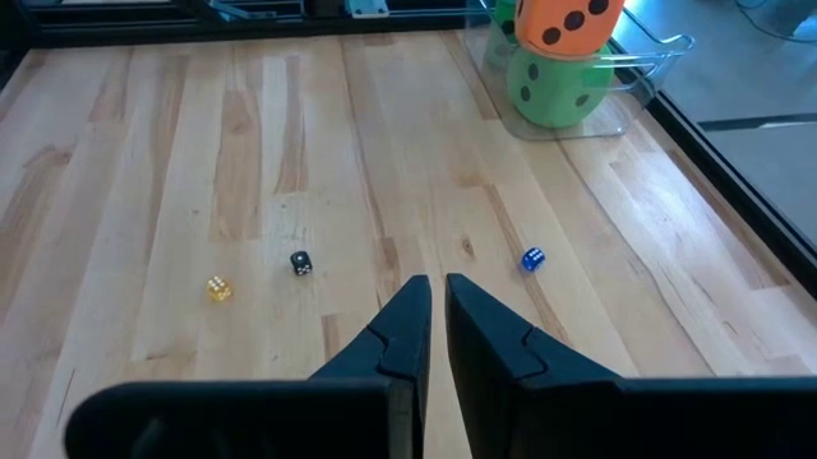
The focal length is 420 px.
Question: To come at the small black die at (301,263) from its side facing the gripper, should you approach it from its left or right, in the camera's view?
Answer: right

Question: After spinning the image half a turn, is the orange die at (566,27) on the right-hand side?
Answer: no

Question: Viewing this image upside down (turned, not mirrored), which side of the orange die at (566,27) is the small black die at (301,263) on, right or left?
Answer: right

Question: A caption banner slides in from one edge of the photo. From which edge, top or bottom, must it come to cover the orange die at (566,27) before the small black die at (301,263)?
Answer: top

